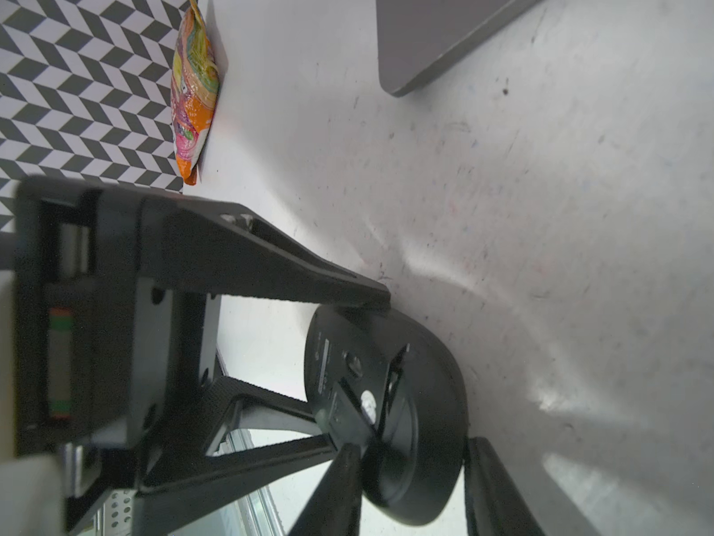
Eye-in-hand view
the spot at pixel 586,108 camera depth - 7.2cm
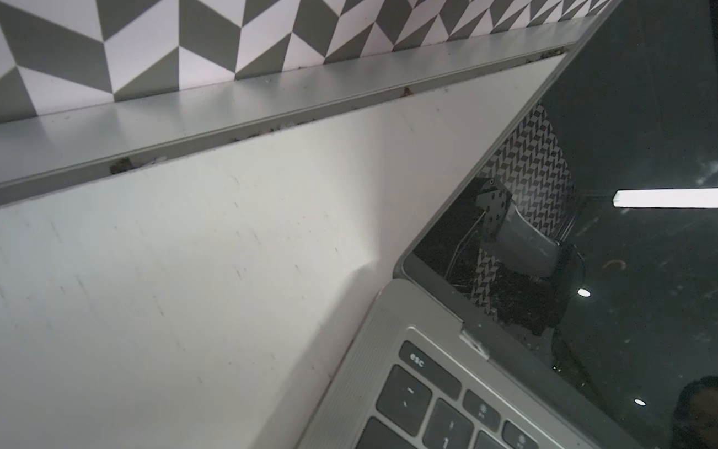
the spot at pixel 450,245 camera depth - 15.0cm
